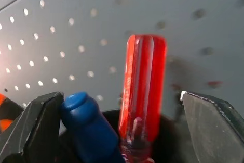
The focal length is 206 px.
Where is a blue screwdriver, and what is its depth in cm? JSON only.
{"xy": [91, 134], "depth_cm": 9.8}
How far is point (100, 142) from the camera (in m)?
0.100
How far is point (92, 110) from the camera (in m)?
0.097
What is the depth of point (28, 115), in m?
0.075
